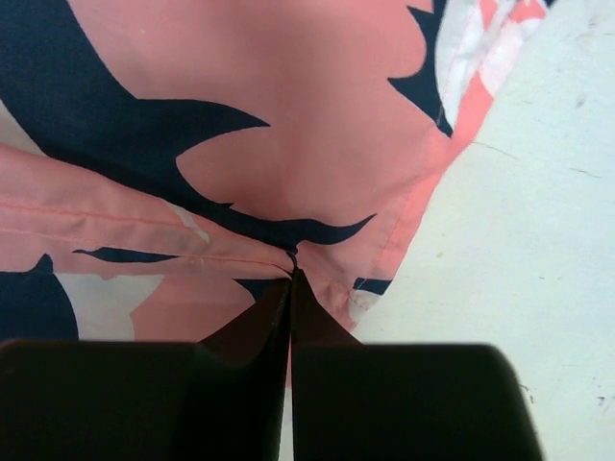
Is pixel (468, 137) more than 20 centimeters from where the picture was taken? No.
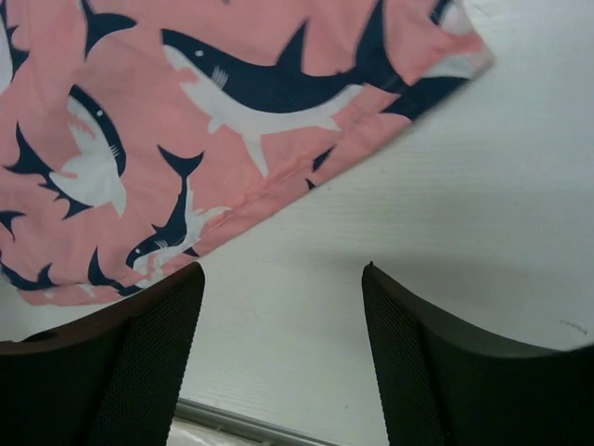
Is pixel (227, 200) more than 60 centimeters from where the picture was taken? No.
